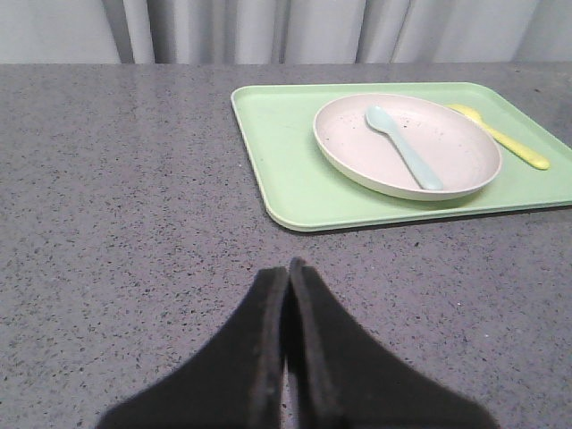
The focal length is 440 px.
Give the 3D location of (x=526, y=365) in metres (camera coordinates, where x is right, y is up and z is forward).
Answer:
(0.163, -0.116, 0.300)

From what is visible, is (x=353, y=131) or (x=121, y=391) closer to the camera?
(x=121, y=391)

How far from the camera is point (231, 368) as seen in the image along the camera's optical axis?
0.231ft

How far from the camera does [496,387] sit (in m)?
0.285

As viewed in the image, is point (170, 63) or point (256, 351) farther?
point (170, 63)

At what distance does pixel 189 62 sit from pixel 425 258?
0.448 m

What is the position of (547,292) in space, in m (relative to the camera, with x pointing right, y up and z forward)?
(0.208, -0.078, 0.353)

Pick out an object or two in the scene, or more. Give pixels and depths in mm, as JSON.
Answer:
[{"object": "pale blue-green spoon", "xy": [402, 147], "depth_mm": 476}]

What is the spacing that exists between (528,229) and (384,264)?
158 millimetres

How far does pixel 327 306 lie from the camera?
94mm

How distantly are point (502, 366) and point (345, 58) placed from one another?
52.1cm

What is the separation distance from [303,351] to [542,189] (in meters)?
0.465

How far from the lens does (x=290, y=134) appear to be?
0.501m

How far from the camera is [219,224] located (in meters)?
0.377

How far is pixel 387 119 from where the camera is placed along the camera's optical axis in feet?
1.718

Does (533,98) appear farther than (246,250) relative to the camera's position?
Yes

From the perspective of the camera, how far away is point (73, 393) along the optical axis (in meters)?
0.256

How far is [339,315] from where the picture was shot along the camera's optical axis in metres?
0.090
